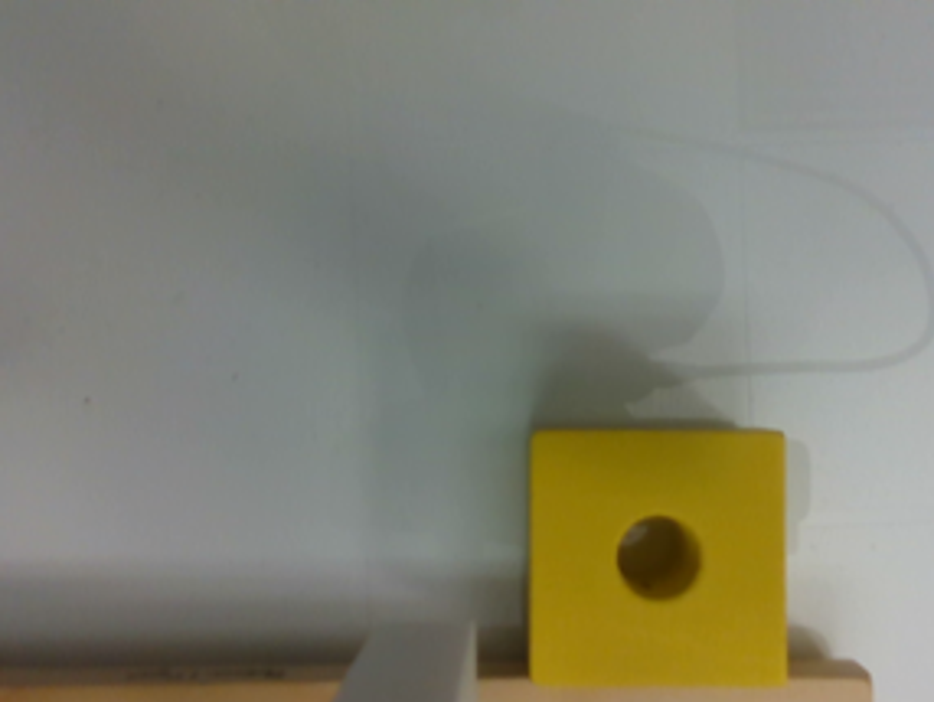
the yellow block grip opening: 4.9 cm.
